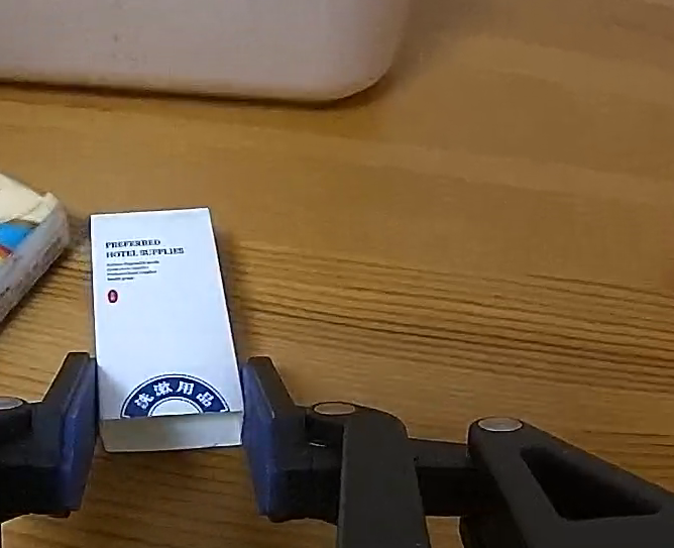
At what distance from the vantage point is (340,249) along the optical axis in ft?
0.710

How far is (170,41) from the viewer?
221 millimetres

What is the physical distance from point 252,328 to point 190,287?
0.129ft

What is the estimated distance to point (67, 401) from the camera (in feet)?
0.361

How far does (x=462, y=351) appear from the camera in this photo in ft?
0.654

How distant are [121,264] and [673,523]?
129 millimetres

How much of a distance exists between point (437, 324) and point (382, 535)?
13.3 cm

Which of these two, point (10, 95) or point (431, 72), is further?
point (431, 72)

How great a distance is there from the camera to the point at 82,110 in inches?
9.39

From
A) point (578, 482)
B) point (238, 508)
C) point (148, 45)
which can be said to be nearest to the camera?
point (578, 482)

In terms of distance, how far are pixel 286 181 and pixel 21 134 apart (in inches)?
3.51

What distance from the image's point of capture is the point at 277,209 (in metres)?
0.222

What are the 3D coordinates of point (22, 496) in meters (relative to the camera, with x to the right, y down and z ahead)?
(-0.041, 0.031, 0.093)

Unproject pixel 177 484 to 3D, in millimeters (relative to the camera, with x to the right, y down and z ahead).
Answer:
(-35, 49, 165)

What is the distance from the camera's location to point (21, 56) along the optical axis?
0.225 m

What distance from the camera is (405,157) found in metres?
0.244

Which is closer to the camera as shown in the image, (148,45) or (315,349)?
(315,349)

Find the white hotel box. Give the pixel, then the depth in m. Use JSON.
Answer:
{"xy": [161, 313], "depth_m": 0.154}
